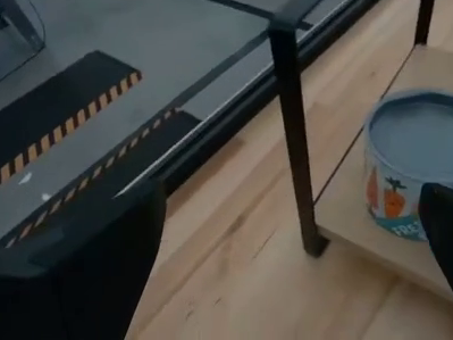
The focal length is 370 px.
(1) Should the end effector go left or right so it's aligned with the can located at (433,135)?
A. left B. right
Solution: B
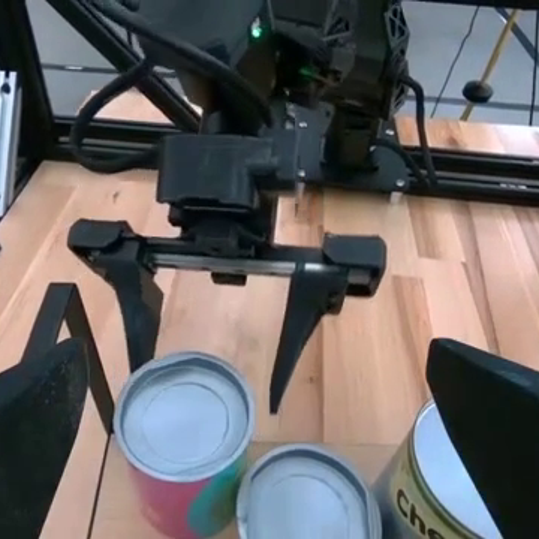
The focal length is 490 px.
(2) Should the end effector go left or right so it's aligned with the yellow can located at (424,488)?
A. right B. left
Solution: A
